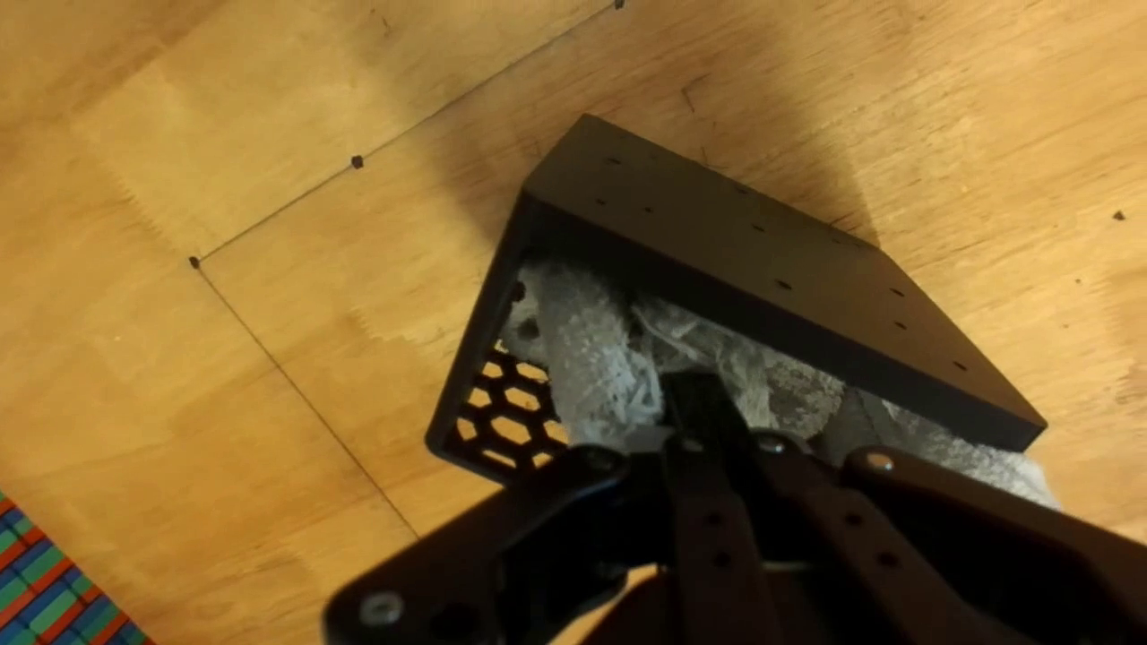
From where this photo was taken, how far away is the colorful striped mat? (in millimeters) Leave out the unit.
632
